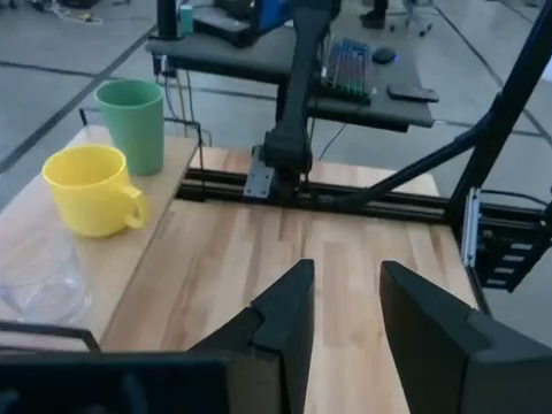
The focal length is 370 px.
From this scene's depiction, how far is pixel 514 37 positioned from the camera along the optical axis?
450.9 cm

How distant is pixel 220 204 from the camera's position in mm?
794

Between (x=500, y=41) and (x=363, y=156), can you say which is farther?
(x=500, y=41)

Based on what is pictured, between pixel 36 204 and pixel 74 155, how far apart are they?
0.11 metres

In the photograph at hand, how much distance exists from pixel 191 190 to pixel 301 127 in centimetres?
28.4

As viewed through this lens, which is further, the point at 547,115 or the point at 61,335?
the point at 547,115

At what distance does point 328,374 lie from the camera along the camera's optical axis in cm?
53.0

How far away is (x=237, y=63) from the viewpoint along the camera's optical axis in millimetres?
983

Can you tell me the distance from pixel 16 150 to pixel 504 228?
8.193 ft

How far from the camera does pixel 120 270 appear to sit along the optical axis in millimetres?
459

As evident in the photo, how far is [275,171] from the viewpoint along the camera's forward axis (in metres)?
0.74

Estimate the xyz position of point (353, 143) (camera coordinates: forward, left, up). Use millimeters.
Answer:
(2395, -508, 416)

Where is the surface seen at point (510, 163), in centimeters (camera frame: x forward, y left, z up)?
(252.9, -169.4, 31.4)

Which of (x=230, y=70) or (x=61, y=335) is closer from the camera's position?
(x=61, y=335)

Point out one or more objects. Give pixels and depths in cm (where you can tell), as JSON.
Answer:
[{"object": "green cup", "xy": [132, 124], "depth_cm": 52.7}, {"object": "yellow mug", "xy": [89, 189], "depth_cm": 43.8}, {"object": "clear cup", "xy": [29, 276]}]

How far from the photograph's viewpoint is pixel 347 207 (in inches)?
30.91

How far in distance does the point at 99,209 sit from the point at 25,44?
146.63 inches

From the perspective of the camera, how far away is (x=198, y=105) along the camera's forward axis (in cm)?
270.6
